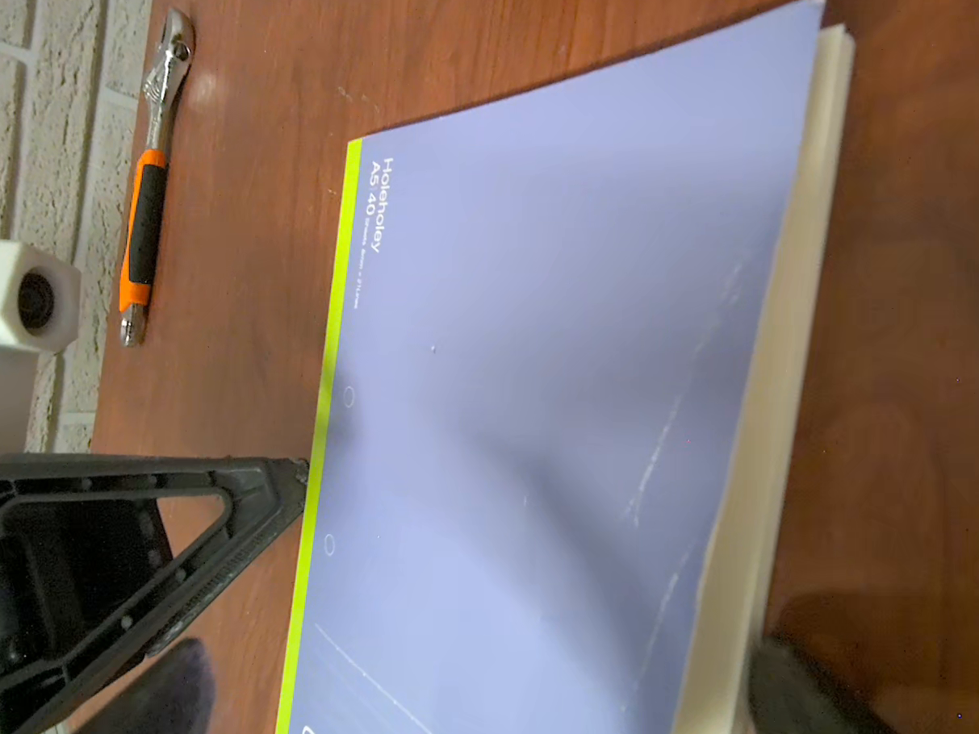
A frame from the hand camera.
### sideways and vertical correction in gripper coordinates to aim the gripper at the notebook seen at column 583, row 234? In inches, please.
To line the gripper up with the notebook seen at column 583, row 234 in its own frame, it should move 0.8in to the right and 2.2in up.

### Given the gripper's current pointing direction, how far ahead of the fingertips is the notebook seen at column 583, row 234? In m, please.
Only counting the approach direction, the notebook seen at column 583, row 234 is forward of the fingertip plane by 0.062m.

